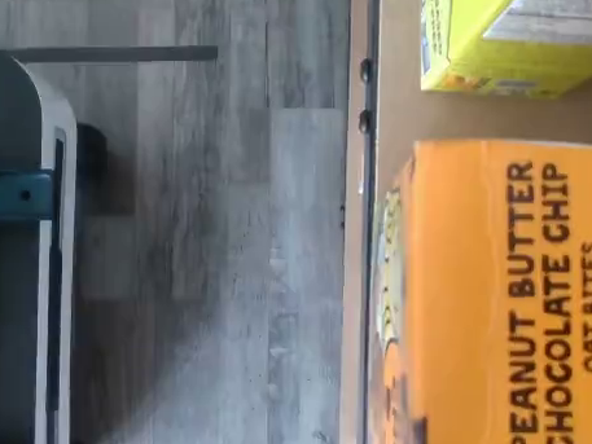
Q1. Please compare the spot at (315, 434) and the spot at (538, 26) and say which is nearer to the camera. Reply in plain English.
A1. Between the spot at (315, 434) and the spot at (538, 26), the lens is nearest to the spot at (538, 26).

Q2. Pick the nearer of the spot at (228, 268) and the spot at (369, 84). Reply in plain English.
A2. Comparing the spot at (228, 268) and the spot at (369, 84), the smaller distance from the camera belongs to the spot at (369, 84).

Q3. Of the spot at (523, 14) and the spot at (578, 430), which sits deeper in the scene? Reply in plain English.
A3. When the spot at (523, 14) and the spot at (578, 430) are compared by camera distance, the farther is the spot at (523, 14).

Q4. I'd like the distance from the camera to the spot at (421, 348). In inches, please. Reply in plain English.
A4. The scene depth at the spot at (421, 348) is 5.2 inches.

